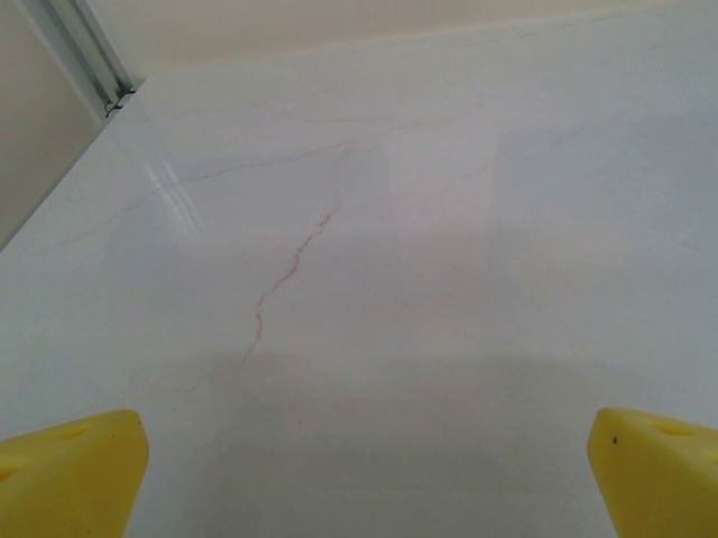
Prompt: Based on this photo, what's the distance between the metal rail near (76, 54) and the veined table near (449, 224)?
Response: 15.9 inches

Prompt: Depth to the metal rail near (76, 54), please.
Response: 16.1 inches

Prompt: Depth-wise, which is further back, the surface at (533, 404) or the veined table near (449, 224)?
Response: the veined table near (449, 224)

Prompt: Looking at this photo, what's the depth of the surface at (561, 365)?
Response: 6.4 inches

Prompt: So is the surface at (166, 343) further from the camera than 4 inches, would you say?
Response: yes

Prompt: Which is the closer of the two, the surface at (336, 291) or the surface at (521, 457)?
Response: the surface at (521, 457)

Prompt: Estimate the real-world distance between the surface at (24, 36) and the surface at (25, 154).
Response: 4.0 inches

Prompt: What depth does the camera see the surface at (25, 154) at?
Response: 14.3 inches

